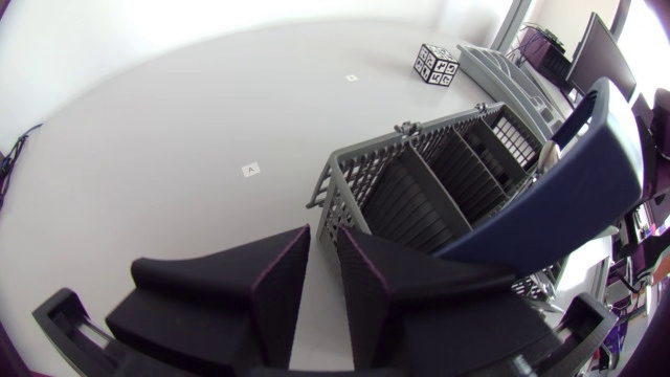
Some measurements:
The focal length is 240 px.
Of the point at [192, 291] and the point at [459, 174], the point at [459, 174] is lower.
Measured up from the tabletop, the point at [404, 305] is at 16.6 cm.
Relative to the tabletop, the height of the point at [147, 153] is 0.0 cm.
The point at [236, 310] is 16.1 cm above the tabletop.
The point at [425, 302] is 16.6 cm above the tabletop.
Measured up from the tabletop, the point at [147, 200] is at 0.0 cm.
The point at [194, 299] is 16.1 cm above the tabletop.
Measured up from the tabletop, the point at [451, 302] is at 16.6 cm.
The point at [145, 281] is 15.9 cm above the tabletop.
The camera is 20.9 cm above the tabletop.
